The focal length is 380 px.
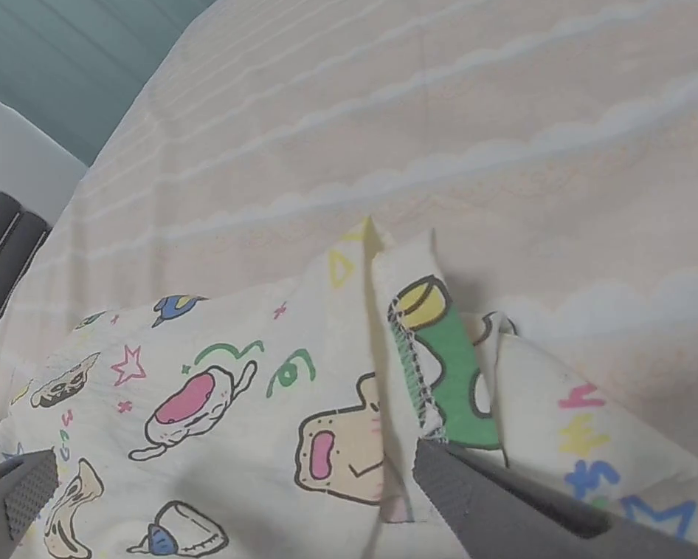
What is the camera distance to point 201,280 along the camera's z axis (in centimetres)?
21.8

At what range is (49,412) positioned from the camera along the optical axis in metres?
0.156

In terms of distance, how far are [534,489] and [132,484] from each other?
0.128 m

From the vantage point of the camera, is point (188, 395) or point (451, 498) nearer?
point (451, 498)

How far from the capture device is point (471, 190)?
158 mm

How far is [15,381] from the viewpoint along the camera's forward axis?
0.966 feet

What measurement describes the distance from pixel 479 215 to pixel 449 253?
1.9cm

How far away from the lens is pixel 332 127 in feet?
0.772

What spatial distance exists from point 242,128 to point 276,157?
8.4 cm

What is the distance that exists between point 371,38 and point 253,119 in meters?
0.118

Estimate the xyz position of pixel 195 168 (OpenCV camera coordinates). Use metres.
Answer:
(-0.135, -0.101, 0.316)

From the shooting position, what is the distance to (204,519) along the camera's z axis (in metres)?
0.100

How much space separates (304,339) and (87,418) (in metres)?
0.119

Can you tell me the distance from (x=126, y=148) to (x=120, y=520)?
0.603 m

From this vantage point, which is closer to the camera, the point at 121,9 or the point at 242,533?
the point at 242,533

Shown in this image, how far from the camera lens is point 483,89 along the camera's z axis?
18.4 cm

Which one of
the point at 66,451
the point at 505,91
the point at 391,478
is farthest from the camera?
the point at 505,91

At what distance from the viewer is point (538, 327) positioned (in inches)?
4.66

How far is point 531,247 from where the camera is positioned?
13.3 cm

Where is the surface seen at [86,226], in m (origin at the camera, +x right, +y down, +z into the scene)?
(-0.351, -0.073, 0.432)

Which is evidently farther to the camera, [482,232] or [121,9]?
[121,9]

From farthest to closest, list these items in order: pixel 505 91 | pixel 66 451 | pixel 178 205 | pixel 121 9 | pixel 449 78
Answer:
1. pixel 121 9
2. pixel 178 205
3. pixel 449 78
4. pixel 505 91
5. pixel 66 451

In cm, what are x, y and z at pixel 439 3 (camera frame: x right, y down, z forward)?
(7.9, -19.8, 25.1)
